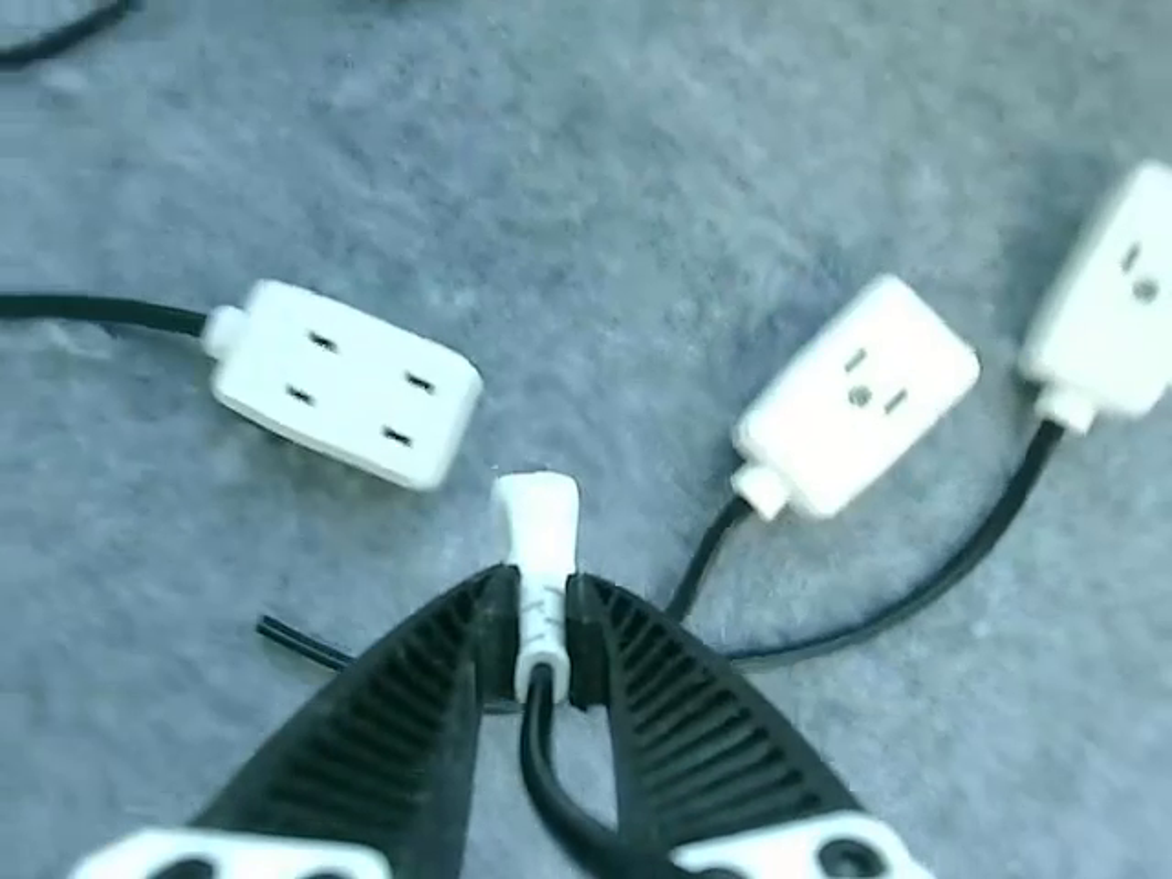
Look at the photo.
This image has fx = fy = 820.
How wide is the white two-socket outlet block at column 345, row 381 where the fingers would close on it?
3.0 centimetres.
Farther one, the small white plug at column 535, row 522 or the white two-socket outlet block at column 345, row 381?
The white two-socket outlet block.
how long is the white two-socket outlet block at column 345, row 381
5.9 centimetres.
